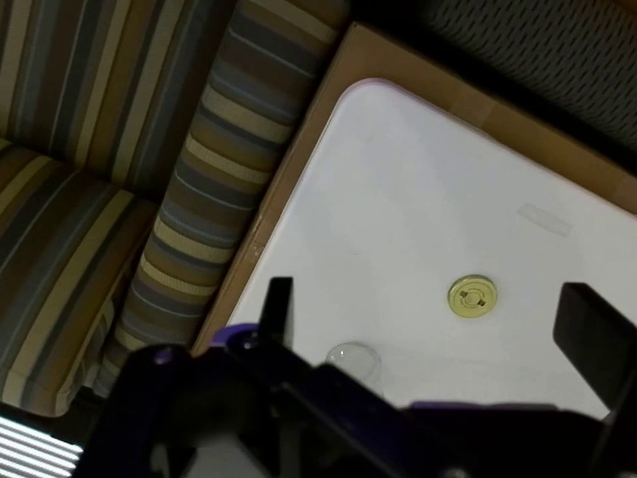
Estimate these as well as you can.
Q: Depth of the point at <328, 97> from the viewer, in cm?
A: Around 60.4 centimeters.
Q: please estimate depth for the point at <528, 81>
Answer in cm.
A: The camera is 61.6 centimeters from the point at <528, 81>.
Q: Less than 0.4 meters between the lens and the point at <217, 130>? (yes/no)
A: no
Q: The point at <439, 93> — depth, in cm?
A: Depth: 59.0 centimeters.
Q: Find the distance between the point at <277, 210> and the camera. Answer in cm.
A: 67.1 centimeters or so.
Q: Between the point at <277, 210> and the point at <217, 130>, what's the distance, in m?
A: Close to 0.130 meters.
